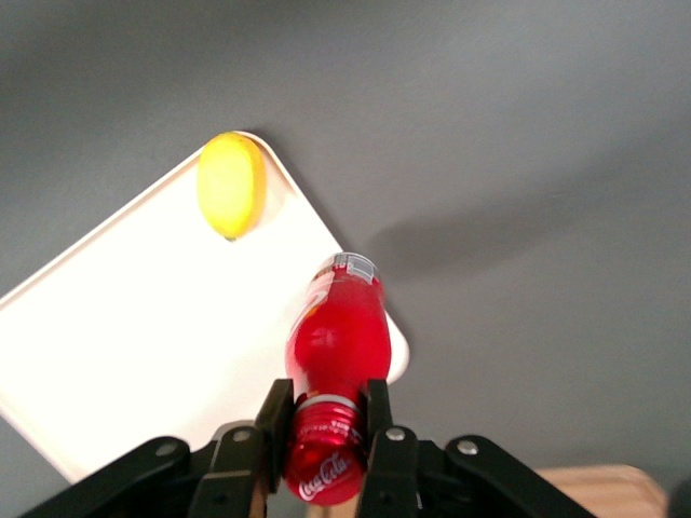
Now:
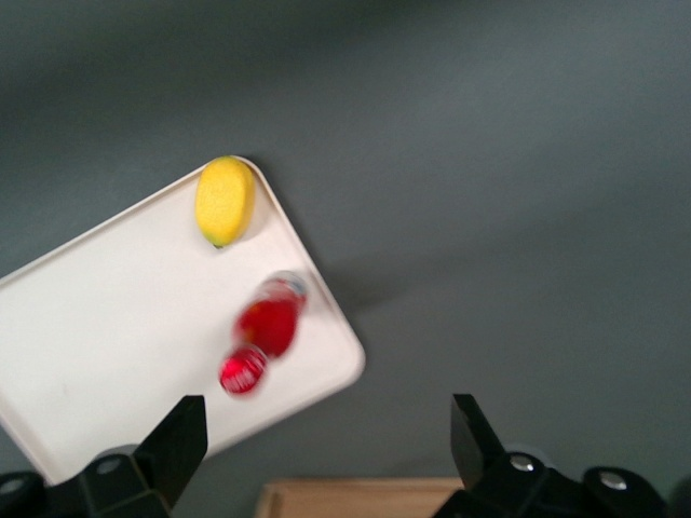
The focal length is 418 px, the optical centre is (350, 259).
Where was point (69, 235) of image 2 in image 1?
[69, 241]
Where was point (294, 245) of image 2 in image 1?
[317, 228]
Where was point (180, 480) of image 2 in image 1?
on the gripper
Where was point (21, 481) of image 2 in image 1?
on the gripper
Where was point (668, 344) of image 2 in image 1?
out of view
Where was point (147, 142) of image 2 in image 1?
[138, 126]
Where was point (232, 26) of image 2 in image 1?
out of view
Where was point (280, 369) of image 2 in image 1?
hidden
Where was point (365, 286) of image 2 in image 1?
[403, 267]
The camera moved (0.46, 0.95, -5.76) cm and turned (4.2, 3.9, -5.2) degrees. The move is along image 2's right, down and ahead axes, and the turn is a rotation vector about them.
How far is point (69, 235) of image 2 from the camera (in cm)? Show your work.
Same point in image 1: (69, 241)
Lens distortion: small
Without the rotation = (69, 241) rotated by (-4.2, -3.9, 5.2) degrees = (28, 244)
Shift in x = 28 - 69 = -41 px
Pixels from centre = 28 - 350 = -322 px
Depth = (focal length × move right - pixels from centre × move ahead) / shift = (418 × 0.46 - (-322) × (-5.76)) / (-41) = (192.28 - 1854.72) / (-41) = -1662.44 / (-41) = 40.5 cm
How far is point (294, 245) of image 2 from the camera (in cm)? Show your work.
Same point in image 1: (317, 228)
Lens distortion: small
Without the rotation = (317, 228) rotated by (-4.2, -3.9, 5.2) degrees = (290, 254)
Shift in y = 254 - 245 = 9 px, too small to triangulate
Estimated depth ≈ 42.0 cm
